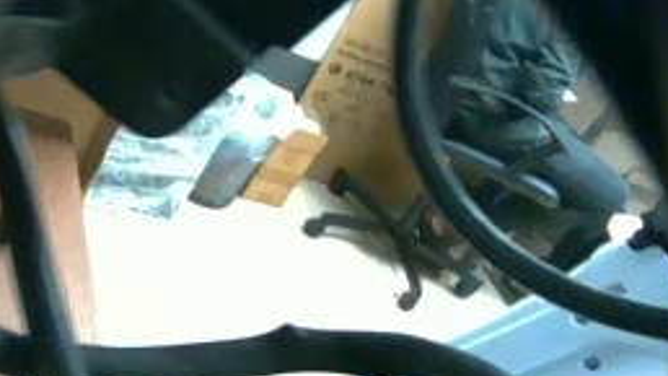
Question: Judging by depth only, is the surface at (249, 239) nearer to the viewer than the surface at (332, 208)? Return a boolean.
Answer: true

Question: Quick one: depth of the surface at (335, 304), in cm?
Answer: 256 cm

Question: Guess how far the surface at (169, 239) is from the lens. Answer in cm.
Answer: 237 cm

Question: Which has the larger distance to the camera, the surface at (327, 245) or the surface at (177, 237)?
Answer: the surface at (327, 245)

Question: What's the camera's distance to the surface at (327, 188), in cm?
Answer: 316 cm

